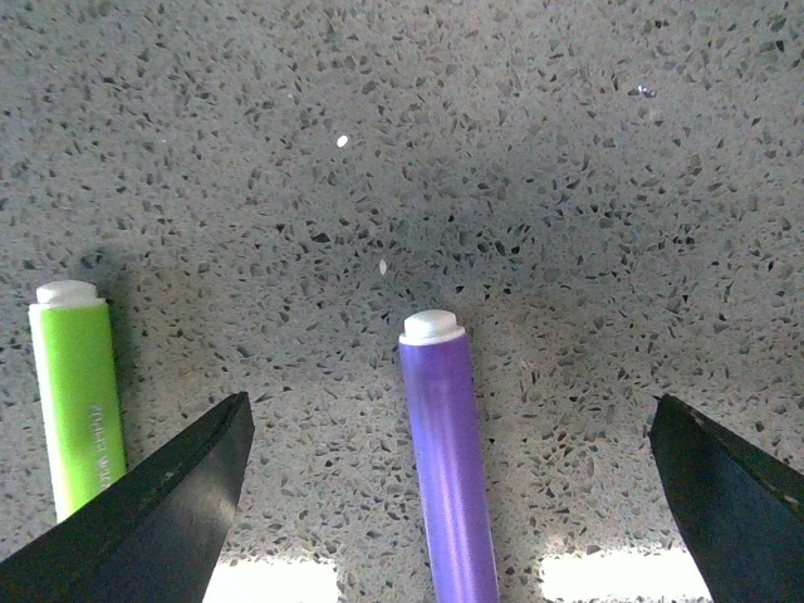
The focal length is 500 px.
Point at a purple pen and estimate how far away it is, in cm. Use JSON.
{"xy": [434, 346], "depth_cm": 10.9}
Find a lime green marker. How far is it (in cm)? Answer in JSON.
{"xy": [70, 329], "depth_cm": 11.2}
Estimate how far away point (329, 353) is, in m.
0.120
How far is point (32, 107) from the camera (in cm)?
11.9
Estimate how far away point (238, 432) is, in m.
0.096
